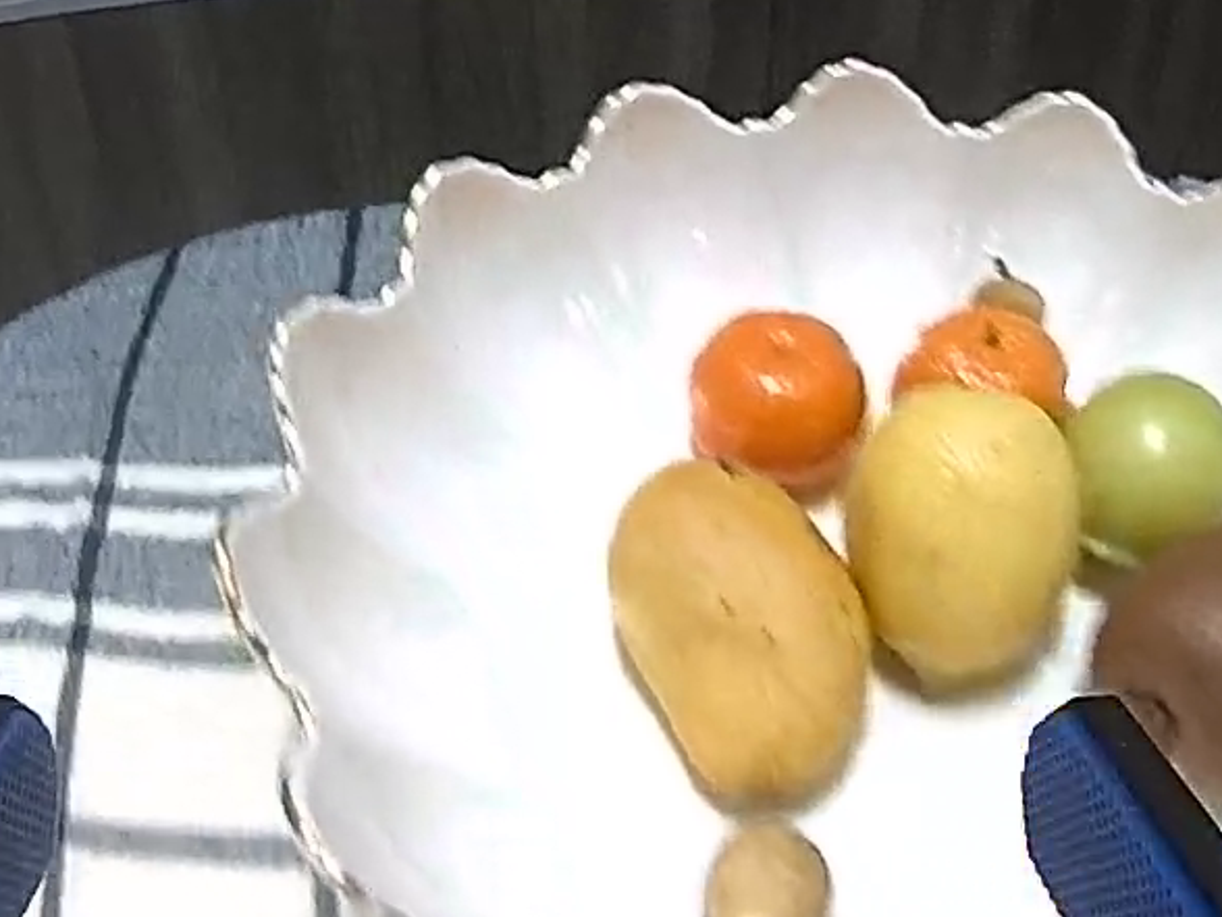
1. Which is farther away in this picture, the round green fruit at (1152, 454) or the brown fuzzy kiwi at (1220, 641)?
The round green fruit.
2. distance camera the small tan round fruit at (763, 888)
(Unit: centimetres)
About 21.9 cm.
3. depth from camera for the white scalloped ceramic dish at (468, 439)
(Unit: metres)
About 0.305 m.
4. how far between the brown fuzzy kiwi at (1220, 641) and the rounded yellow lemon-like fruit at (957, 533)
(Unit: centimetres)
About 5.9 cm.
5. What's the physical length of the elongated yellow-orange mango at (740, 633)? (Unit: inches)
About 2.9 in.
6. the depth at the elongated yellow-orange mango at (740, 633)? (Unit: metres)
About 0.249 m.
